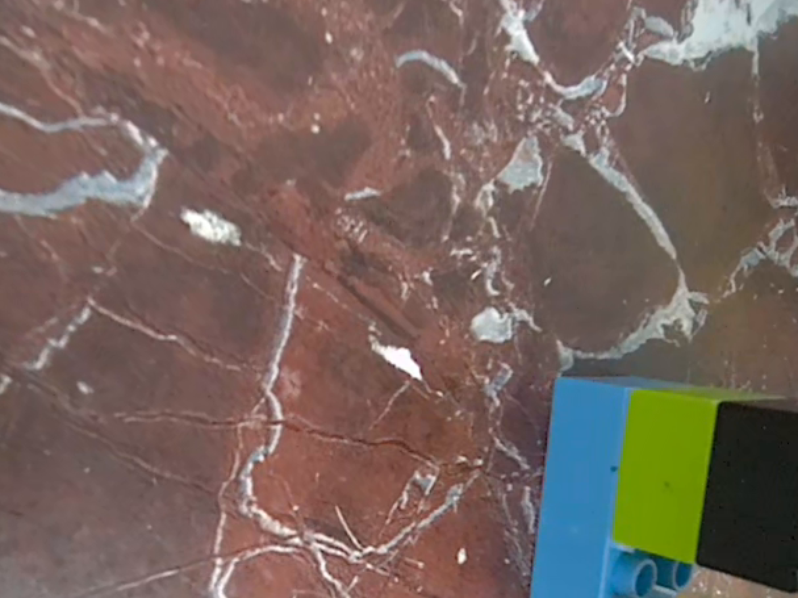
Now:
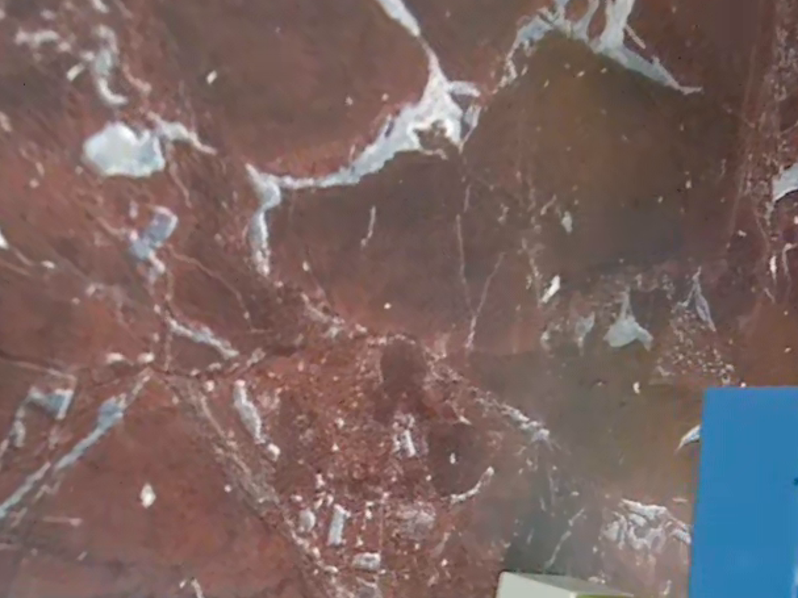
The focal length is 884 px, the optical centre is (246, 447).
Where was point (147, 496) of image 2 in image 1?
[462, 556]
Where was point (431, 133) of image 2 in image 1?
[672, 327]
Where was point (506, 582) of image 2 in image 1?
out of view
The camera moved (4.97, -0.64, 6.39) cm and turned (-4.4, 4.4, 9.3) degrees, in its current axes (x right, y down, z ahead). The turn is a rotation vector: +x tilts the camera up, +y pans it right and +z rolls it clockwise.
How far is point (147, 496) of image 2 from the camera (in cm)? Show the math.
Same point in image 1: (462, 556)
Lens distortion: small
With the camera's turn undone = (462, 556) rotated by (4.4, -4.4, -9.3) degrees = (400, 457)
Disparity in x = 400 - 147 = 253 px
Pixels from centre = 400 - 246 = 154 px
Depth = (focal length * move right - pixels from centre * move ahead) / disparity = (884 * 4.97 - 154 * 6.39) / 253 = (4393.48 - 984.06) / 253 = 3409.42 / 253 = 13.5 cm
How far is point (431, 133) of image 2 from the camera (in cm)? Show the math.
Same point in image 1: (672, 327)
Lens distortion: small, but non-square pixels can throw off triangulation
Depth by eye: about 17.0 cm
